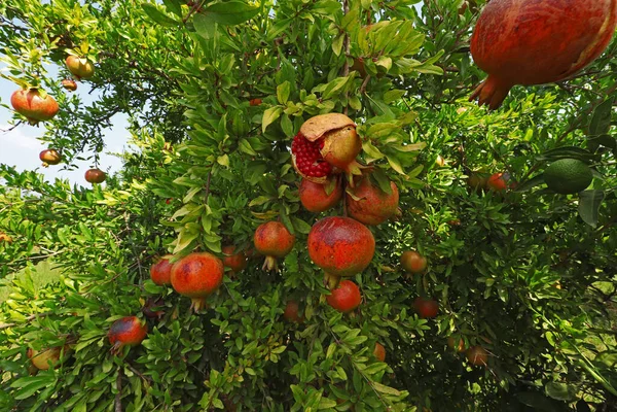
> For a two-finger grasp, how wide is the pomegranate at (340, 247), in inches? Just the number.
3.6
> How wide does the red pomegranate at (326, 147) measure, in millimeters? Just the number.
89
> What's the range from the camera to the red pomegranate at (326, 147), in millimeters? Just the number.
463
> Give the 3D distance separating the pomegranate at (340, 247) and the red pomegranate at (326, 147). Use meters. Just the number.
0.135
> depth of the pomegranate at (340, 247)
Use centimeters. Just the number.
50.6
